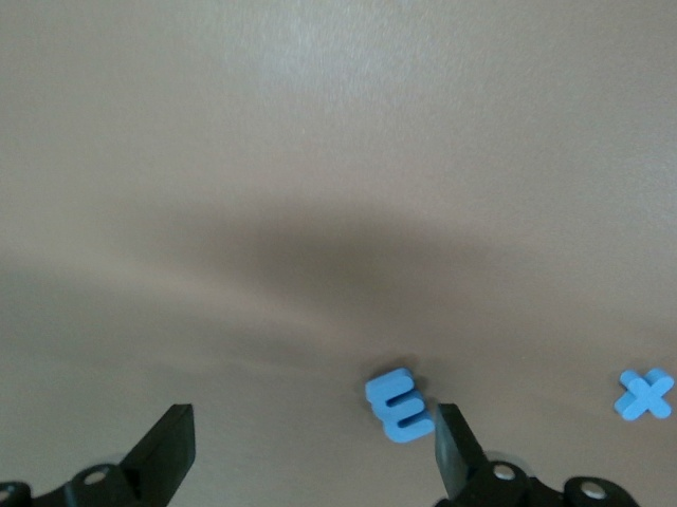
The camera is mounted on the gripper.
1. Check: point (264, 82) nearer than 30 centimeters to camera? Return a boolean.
true
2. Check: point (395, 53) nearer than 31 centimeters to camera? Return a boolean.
true
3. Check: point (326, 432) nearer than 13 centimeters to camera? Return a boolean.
false
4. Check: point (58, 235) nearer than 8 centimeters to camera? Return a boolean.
false
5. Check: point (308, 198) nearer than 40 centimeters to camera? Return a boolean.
true
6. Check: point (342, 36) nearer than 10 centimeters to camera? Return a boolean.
false
